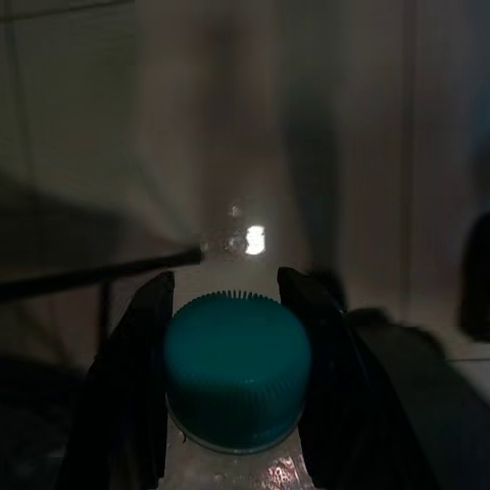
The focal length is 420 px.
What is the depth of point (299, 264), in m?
0.598
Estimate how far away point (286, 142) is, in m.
0.583
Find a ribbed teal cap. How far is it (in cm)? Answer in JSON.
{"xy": [237, 352], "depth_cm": 7.1}
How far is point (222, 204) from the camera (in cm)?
60.3
